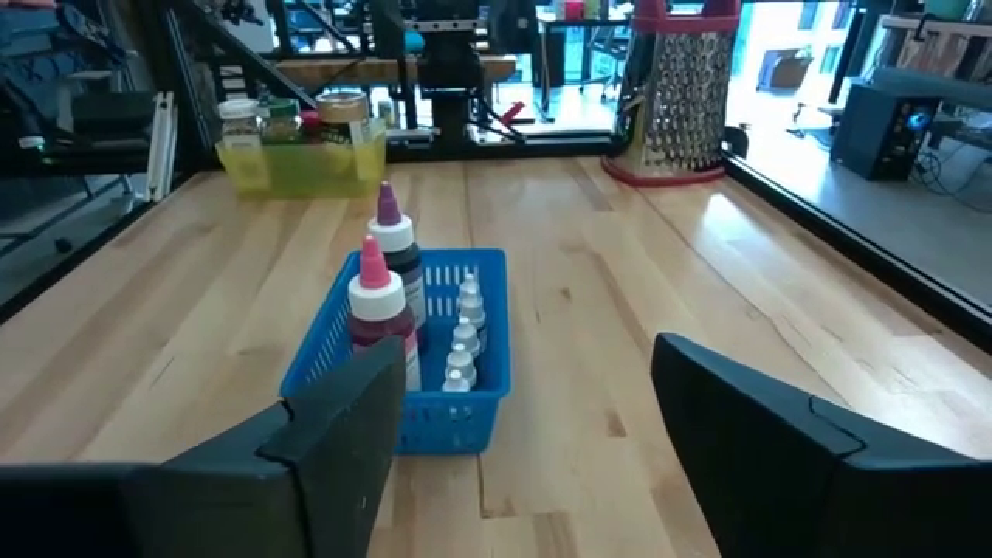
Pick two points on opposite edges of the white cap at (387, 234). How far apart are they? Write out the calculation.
Physical span ≈ 2.4 cm
Endpoints: (373, 235), (413, 233)
Apparent span = √((413 − 373)² + (235 − 233)²) = 40 px
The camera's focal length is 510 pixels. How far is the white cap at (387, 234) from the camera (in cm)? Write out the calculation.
Depth = focal length × physical span ÷ apparent span = 510 × 2.4 ÷ 40 = 30.6 cm
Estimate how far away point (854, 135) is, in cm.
305.6
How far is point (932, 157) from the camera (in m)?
2.882
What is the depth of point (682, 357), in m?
0.094
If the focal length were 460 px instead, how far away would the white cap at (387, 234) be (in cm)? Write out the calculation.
Depth = focal length × physical span ÷ apparent span = 460 × 2.4 ÷ 40 = 27.6 cm
